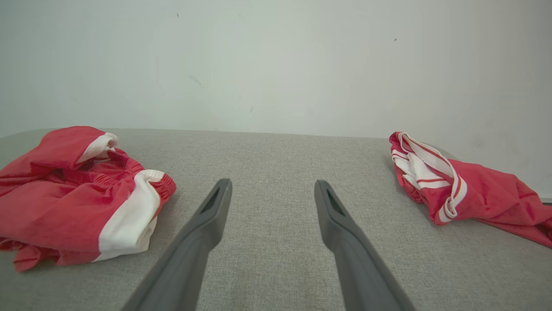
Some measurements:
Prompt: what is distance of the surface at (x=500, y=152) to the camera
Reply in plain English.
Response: From where the picture was taken, the surface at (x=500, y=152) is about 64.5 cm away.

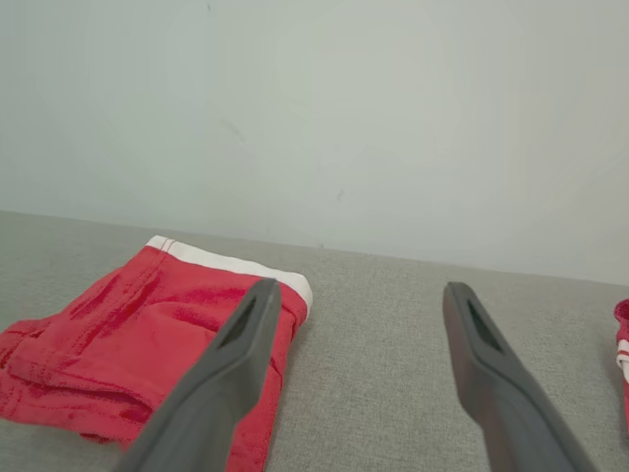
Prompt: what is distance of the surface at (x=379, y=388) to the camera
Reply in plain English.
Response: From where the picture was taken, the surface at (x=379, y=388) is about 26.9 cm away.

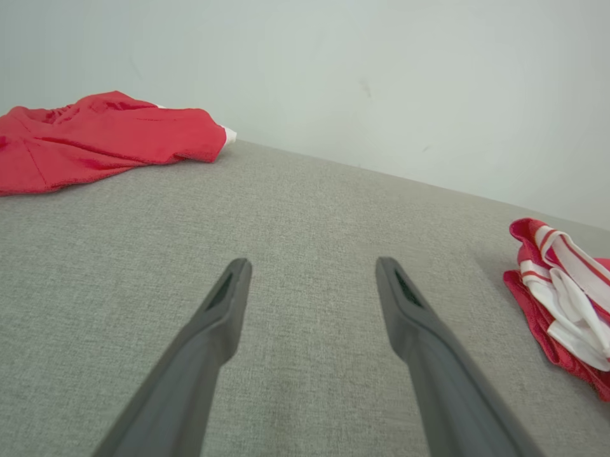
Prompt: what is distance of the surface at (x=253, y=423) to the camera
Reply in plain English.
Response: From where the picture was taken, the surface at (x=253, y=423) is about 15.3 cm away.

